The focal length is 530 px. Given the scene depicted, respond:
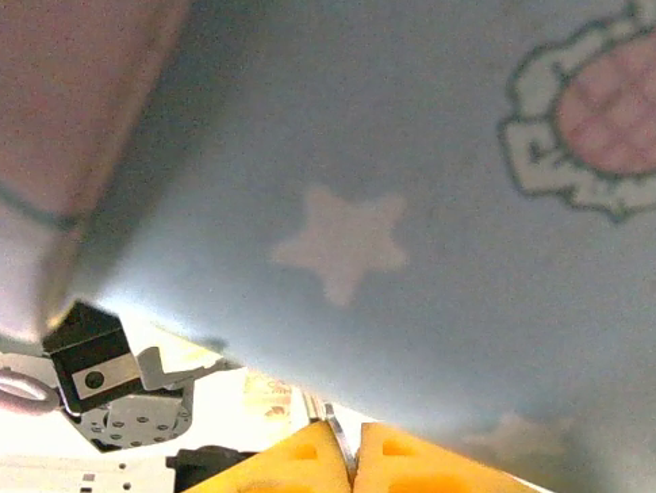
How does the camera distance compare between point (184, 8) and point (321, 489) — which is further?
point (321, 489)

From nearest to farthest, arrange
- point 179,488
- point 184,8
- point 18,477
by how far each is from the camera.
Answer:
point 184,8, point 18,477, point 179,488

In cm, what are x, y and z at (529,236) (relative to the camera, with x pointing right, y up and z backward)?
(2.0, 0.1, -5.2)

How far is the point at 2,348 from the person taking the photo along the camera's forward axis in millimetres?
252

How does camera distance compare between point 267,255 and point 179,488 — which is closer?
point 267,255

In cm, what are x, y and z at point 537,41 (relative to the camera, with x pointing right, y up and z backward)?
(1.9, 1.8, -4.6)

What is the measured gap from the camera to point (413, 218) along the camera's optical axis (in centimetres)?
5.0

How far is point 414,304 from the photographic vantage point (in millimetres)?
54

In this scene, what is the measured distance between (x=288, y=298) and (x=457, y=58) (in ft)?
0.093

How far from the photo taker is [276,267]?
53 mm

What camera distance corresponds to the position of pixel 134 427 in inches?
10.69

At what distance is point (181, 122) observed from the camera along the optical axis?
48 millimetres

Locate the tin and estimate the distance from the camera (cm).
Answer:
(421,168), 4.9 cm

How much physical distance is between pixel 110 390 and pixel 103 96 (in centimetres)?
16.1

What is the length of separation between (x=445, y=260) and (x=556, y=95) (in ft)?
0.060

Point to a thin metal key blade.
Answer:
(334, 428)

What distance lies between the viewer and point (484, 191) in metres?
0.050

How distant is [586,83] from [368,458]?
0.185 feet

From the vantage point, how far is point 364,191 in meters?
0.050
